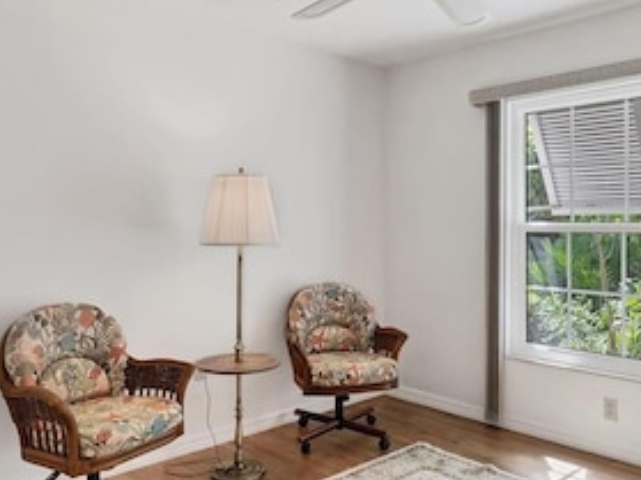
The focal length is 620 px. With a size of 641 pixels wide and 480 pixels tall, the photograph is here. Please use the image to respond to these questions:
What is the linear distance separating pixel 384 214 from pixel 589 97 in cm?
169

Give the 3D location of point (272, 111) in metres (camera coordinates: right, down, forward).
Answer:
(-0.30, -0.83, 3.99)

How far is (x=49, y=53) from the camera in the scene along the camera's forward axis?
3.07 m

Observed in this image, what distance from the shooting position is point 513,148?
3981 millimetres

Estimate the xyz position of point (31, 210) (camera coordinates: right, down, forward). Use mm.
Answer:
(-1370, -142, 3014)

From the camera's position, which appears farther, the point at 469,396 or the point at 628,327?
the point at 469,396

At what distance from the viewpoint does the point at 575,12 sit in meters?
3.45

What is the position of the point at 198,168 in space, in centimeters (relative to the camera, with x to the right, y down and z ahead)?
(-69, -41, 361)

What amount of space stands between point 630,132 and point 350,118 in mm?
1878

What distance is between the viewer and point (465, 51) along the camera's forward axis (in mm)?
4159

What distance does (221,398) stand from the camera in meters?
3.70

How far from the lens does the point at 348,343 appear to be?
13.3 feet

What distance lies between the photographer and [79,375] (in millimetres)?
2889

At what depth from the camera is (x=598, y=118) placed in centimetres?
360

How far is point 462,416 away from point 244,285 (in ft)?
5.66

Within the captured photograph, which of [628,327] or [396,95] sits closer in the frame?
[628,327]

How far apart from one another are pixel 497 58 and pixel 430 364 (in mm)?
2146

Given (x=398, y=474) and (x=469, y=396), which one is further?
(x=469, y=396)

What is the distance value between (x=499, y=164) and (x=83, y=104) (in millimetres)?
2470

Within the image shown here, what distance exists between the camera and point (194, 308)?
361 cm

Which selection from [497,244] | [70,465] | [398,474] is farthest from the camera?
[497,244]

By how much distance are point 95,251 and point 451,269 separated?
90.9 inches

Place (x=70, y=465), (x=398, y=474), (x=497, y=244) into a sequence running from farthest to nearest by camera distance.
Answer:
(x=497, y=244)
(x=398, y=474)
(x=70, y=465)
